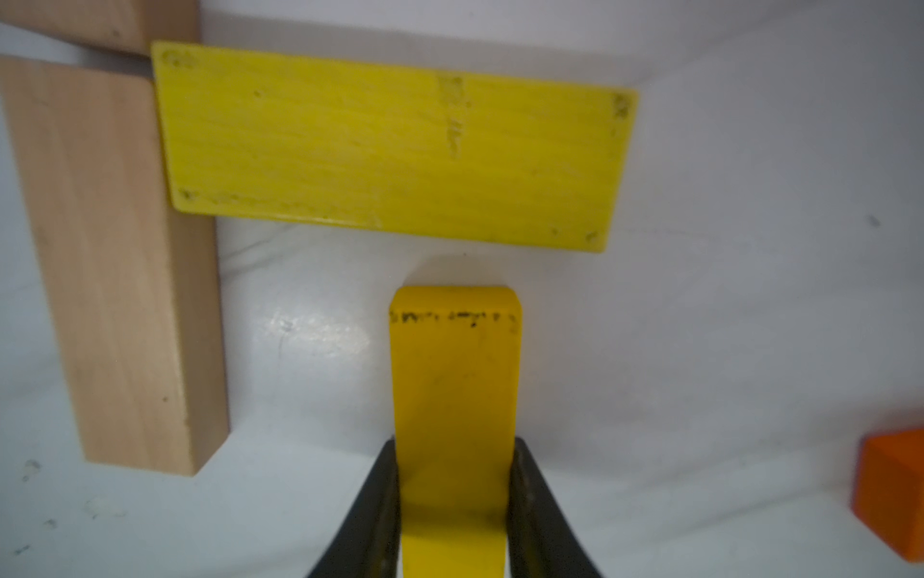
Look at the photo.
Q: To get the tool pointing straight at the yellow bar near (395, 145), which way do I go and by how much?
A: Left by 1.1 cm, up by 8.1 cm
